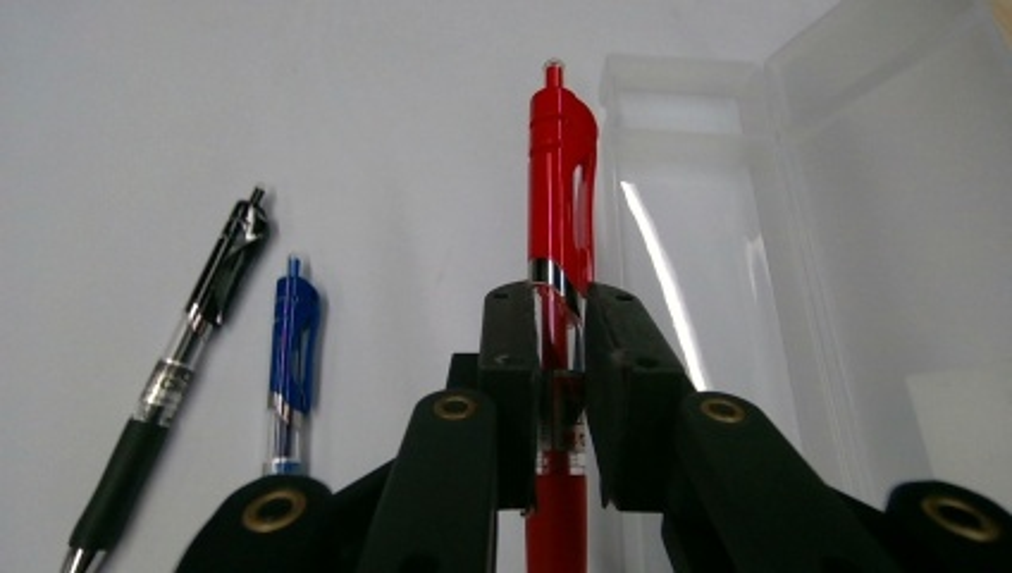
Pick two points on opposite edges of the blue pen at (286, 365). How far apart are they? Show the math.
Actual size ≈ 1.3 cm
Endpoints: (272, 364), (310, 367)
Size in pixels = sqrt((310 - 272)^2 + (367 - 364)^2) = 38 px
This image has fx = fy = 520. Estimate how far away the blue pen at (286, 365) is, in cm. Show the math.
Depth = focal length * actual size / size in pixels = 520 * 1.3 / 38 = 17.8 cm
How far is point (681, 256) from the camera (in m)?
0.216
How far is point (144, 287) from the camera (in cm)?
19.9
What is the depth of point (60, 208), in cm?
21.0
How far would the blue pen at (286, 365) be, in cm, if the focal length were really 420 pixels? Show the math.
Depth = focal length * actual size / size in pixels = 420 * 1.3 / 38 = 14.4 cm
